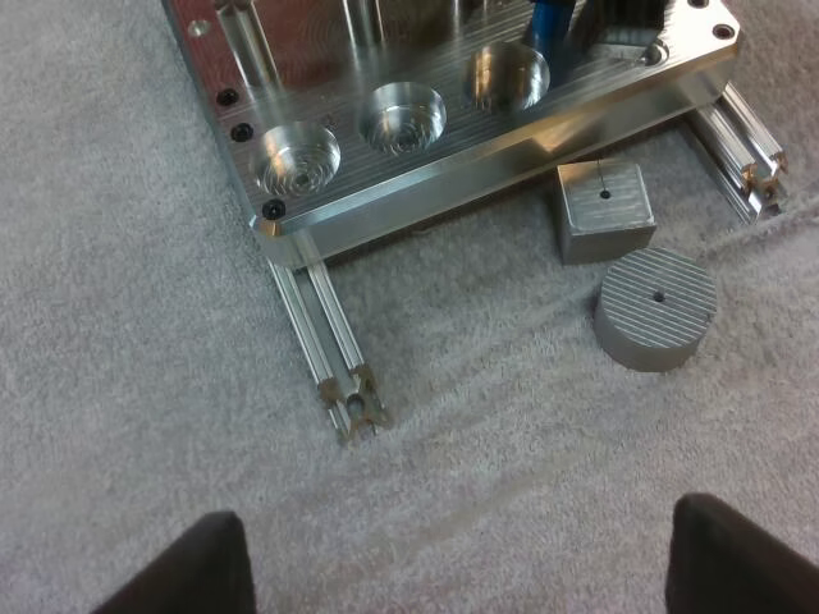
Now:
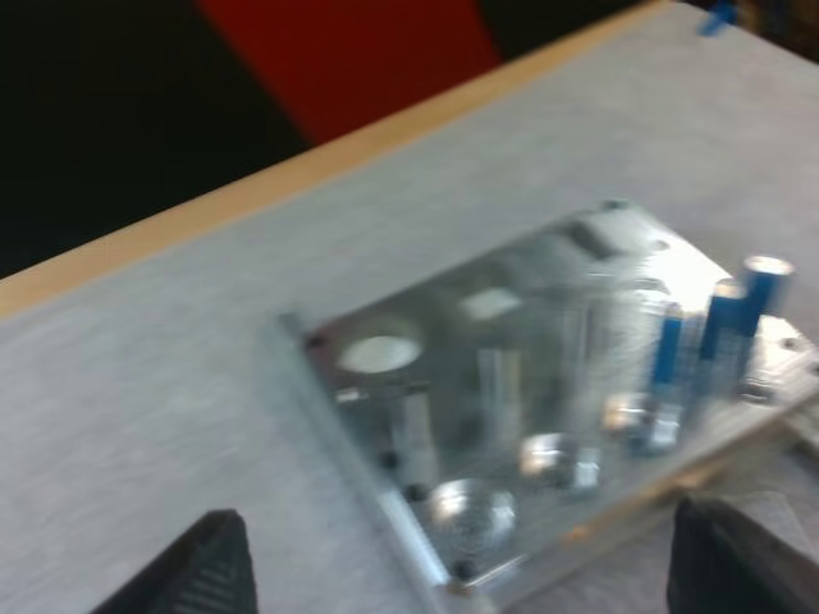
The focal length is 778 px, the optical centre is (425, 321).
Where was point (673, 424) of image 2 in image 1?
[541, 79]
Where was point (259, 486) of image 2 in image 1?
[116, 131]
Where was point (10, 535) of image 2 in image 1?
out of view
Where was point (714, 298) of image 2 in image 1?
out of view
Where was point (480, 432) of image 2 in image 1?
[328, 76]
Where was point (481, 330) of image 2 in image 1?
out of view
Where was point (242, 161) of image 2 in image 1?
out of view
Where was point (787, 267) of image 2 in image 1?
out of view
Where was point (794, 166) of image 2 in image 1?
out of view
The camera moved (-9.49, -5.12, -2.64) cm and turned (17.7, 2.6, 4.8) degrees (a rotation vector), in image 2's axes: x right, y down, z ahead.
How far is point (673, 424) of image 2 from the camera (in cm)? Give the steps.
Same point in image 1: (541, 79)
Lens distortion: small
Corrected for the turn = (541, 79) rotated by (-17.7, -2.6, -4.8) degrees = (491, 320)
Disparity in x = 491 - 673 = -182 px
Pixels from centre = 491 - 425 = 66 px
Depth = (focal length * move right - pixels from centre * move ahead) / disparity = (778 * (-9.49) - 66 * (-2.64)) / (-182) = (-7383.22 - (-174.24)) / (-182) = -7208.98 / (-182) = 39.6 cm
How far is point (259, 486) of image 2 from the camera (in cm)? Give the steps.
Same point in image 1: (116, 131)
Lens distortion: small
Corrected for the turn = (116, 131) rotated by (-17.7, -2.6, -4.8) degrees = (77, 401)
Disparity in x = 77 - 259 = -182 px
Pixels from centre = 77 - 425 = -348 px
Depth = (focal length * move right - pixels from centre * move ahead) / disparity = (778 * (-9.49) - (-348) * (-2.64)) / (-182) = (-7383.22 - 918.72) / (-182) = -8301.94 / (-182) = 45.6 cm
